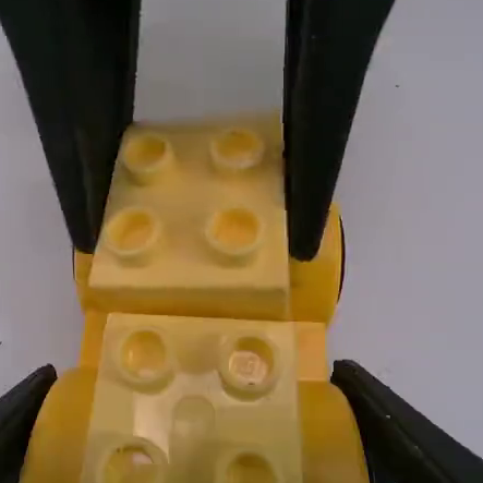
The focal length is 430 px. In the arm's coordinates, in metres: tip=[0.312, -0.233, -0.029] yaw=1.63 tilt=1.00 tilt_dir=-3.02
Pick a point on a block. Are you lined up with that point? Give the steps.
Block: at (196, 410)
Spot straight below the gripper: (196, 386)
Offset right in the image ≈ 0.002 m
Offset up in the image ≈ -0.009 m
Image right, in the arm's axes = (cos(yaw), sin(yaw)) = (cos(1.63), sin(1.63)) = (-0.059, 0.998)
Image up, in the arm's axes = (-sin(yaw), cos(yaw)) = (-0.998, -0.059)
Move = offset right × image right + offset up × image up = 0.002 × (-0.059, 0.998) + (-0.009) × (-0.998, -0.059) = (0.009, 0.003) m
Goal = tip + move = (0.312, -0.233) + (0.009, 0.003) = (0.321, -0.230) m
Length of the move = √(0.009² + 0.003²) = 0.009 m
Lined up (within 0.02 m)? 0.009 < 0.02, so yes
